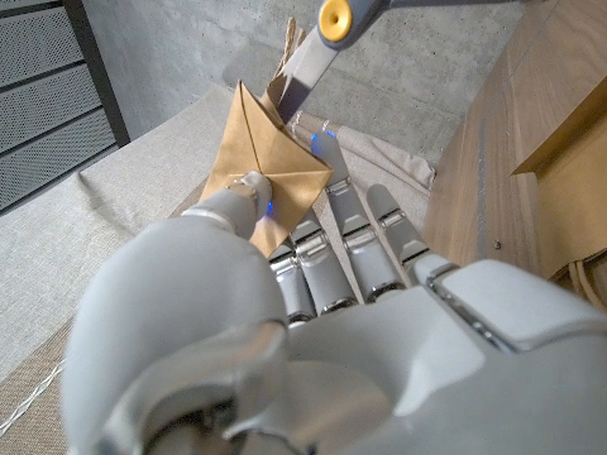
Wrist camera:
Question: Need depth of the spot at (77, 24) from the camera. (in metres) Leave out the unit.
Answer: 1.187

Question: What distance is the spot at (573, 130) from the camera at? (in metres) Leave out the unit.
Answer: 0.238

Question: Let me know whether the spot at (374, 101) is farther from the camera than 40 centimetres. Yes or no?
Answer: yes

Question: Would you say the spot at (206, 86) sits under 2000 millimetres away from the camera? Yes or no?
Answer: yes

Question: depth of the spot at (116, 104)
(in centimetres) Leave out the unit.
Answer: 146.8

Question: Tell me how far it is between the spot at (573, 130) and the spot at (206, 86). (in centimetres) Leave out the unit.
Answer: 121.9

